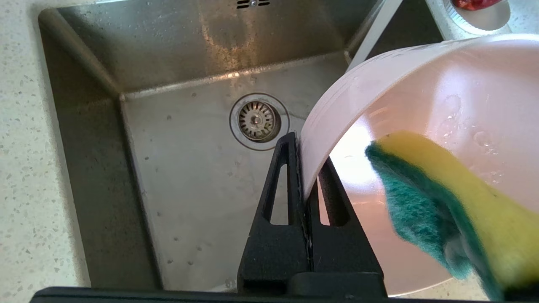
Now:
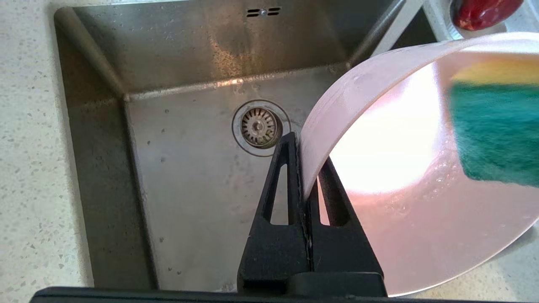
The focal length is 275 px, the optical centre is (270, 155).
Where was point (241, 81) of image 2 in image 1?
[236, 74]
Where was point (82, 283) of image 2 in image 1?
[79, 284]
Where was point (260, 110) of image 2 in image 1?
[257, 103]
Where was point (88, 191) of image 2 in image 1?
[82, 194]
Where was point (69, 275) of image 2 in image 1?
[65, 278]
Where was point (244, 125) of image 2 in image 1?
[242, 119]
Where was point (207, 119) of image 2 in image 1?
[204, 115]
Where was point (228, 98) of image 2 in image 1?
[225, 93]
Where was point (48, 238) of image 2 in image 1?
[42, 242]
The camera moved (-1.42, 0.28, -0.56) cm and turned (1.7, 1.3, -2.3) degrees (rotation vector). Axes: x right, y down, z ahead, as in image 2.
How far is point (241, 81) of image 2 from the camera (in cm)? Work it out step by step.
Match in image 1: (236, 74)
Lens distortion: small
Without the rotation = (236, 74) rotated by (-1.7, -1.3, 2.3) degrees = (233, 81)
Parallax in x = 233 - 241 = -8 px, too small to triangulate
Depth ≈ 55.2 cm
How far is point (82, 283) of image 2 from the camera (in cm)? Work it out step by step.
Match in image 1: (79, 284)
Lens distortion: small
Without the rotation = (79, 284) rotated by (-1.7, -1.3, 2.3) degrees = (61, 288)
Parallax in x = 61 - 82 = -21 px
Pixels from centre = 61 - 270 = -209 px
Depth = (focal length · move right - pixels from centre · move ahead) / parallax = (275 · (-1.42) - (-209) · (-0.56)) / (-21) = (-390.5 - 117.04) / (-21) = -507.54 / (-21) = 24.2 cm
